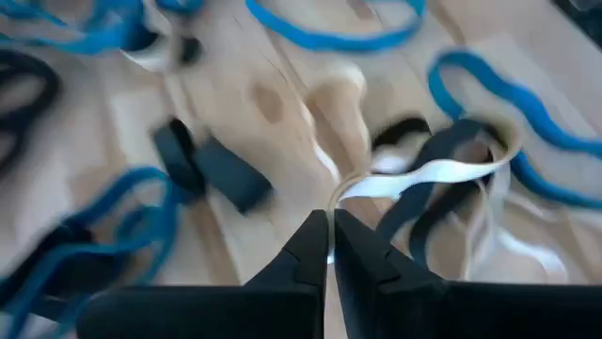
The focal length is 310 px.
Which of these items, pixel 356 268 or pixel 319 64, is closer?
pixel 356 268

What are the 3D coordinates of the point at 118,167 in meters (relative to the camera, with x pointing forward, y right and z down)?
(0.213, -0.129, -0.004)

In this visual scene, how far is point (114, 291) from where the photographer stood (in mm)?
35

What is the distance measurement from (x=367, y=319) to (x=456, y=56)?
0.223m

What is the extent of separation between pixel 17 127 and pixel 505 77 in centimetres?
36.1

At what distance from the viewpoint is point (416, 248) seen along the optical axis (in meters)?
0.174

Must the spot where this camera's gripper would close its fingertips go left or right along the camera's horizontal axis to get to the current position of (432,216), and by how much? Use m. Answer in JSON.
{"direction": "right", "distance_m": 0.066}

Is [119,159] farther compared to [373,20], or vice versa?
[373,20]

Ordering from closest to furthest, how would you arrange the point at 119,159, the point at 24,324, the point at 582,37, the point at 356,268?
the point at 356,268, the point at 24,324, the point at 119,159, the point at 582,37

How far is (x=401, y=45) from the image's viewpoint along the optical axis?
9.39 inches

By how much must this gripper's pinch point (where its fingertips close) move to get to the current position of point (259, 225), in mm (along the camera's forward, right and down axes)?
(88, -38, 15)

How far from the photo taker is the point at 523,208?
193 millimetres

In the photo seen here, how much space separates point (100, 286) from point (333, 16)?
0.815 feet

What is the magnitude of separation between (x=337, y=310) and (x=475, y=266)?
0.282 feet

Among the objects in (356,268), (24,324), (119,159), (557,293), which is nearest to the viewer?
(557,293)

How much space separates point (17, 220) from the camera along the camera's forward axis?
0.202 m

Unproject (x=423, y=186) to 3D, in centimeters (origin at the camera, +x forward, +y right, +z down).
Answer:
(17.9, 7.1, 0.9)

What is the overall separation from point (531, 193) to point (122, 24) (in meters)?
0.307

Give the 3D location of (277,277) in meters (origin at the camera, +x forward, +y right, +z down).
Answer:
(0.060, -0.005, 0.021)

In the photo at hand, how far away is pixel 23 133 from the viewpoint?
21.9cm

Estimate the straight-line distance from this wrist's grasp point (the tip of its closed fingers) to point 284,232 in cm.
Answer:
9.1

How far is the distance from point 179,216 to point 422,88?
195mm

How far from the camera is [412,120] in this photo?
0.197 metres

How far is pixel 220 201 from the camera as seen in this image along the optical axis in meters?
0.203

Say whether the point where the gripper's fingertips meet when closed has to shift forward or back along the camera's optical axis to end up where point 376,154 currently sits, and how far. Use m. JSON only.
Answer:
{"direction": "forward", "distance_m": 0.084}

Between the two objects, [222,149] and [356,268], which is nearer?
[356,268]

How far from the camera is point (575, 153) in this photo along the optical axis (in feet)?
0.673
